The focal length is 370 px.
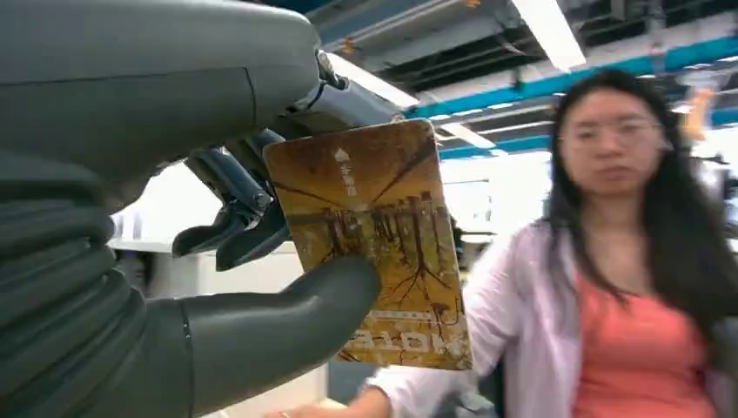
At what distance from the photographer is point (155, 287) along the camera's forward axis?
3.240 feet
